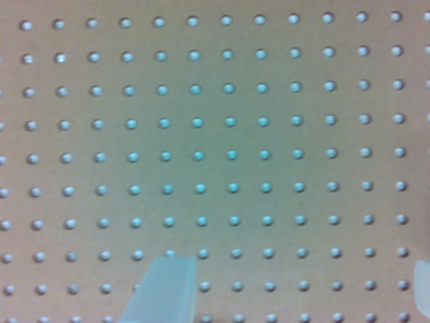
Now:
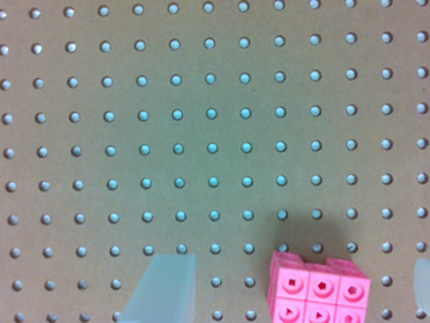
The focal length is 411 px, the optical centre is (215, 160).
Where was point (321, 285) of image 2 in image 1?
out of view
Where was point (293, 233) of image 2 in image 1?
out of view
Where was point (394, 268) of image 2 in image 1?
out of view
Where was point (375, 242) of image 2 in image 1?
out of view
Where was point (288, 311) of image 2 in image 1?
out of view
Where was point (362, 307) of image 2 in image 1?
out of view
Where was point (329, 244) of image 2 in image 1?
out of view
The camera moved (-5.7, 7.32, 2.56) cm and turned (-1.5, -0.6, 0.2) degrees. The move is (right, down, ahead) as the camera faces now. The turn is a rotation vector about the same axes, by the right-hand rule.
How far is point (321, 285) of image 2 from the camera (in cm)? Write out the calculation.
Match in image 1: out of view, so can't triangulate
Depth by eye ≈ 26.3 cm
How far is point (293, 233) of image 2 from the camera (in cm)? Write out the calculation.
Match in image 1: out of view, so can't triangulate
Depth by eye ≈ 29.8 cm
